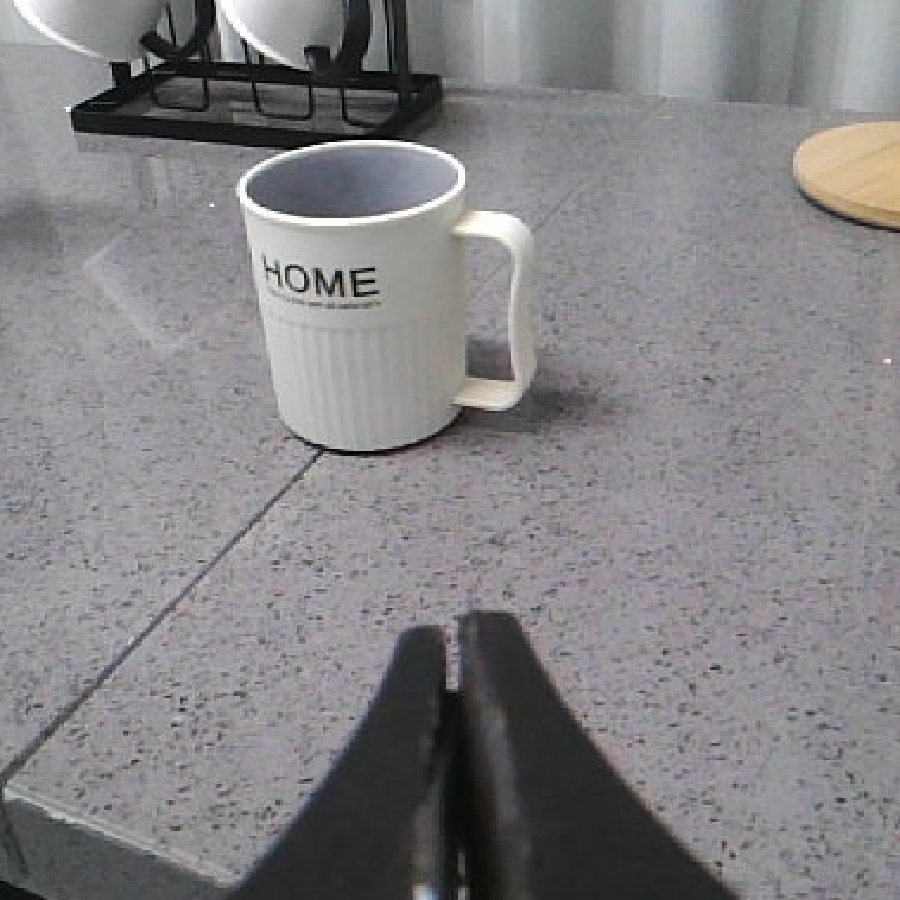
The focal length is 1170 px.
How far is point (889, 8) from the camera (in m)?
0.736
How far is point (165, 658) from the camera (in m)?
0.353
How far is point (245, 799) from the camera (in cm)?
30.8
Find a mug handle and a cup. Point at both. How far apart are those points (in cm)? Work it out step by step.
Mug handle: pixel (497, 226), depth ≈ 41.0 cm
Cup: pixel (359, 226), depth ≈ 39.1 cm
Difference in the image plane ≈ 4.7 cm
Depth difference = 41.0 - 39.1 = 1.9 cm
Total distance = √(difference in the image plane² + depth difference²) = √(4.7² + 1.9²) = 5.1 cm
